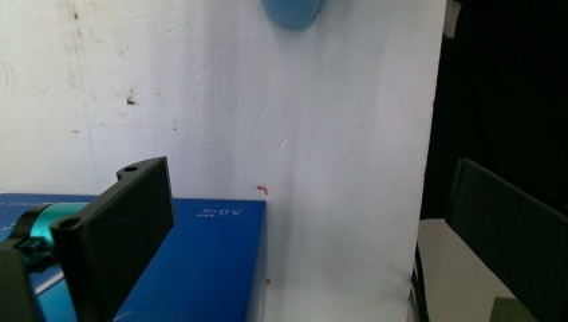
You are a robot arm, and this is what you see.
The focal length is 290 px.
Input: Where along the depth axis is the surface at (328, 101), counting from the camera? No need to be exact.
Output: About 25 centimetres
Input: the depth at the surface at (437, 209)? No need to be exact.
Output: About 37 centimetres
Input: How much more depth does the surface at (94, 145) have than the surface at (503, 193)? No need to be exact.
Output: About 18 centimetres
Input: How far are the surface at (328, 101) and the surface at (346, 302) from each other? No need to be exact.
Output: About 20 centimetres
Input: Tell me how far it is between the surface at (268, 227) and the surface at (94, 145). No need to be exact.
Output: About 17 centimetres
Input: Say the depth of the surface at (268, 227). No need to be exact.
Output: About 27 centimetres
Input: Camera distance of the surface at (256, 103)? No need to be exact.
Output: About 25 centimetres
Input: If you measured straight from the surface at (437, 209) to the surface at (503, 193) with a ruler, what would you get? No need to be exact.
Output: About 32 centimetres
